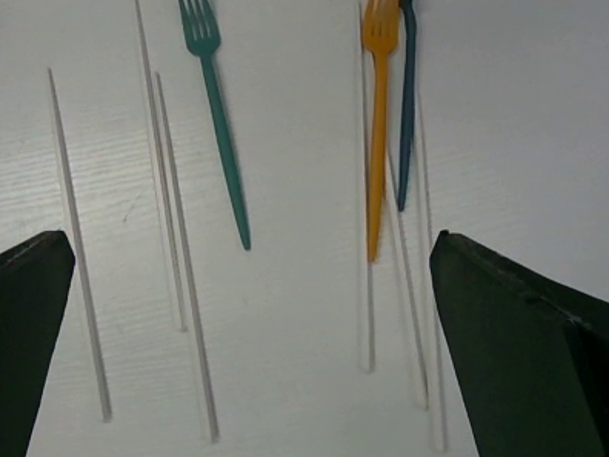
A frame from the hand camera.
If the image were mirrored left to right before planning, on which side, left or right, would the teal fork at (x=202, y=39) appear?
=> right
If the photo is rotated 90 degrees clockwise, which ends up farther left: the teal handle at (x=219, y=117) or the orange fork at (x=380, y=25)?
=> the teal handle
Supposing the image were spun a quarter turn four times, would the teal fork at (x=202, y=39) lie to the left or right of the orange fork at (x=380, y=25)?
=> left
Does moving the teal handle at (x=219, y=117) rightward, as the camera sees it, eat into the gap between it and the orange fork at (x=380, y=25)?
=> yes
If the photo is cropped starting at the lower edge, would the orange fork at (x=380, y=25) be removed before the teal handle at (x=219, y=117)?
=> no
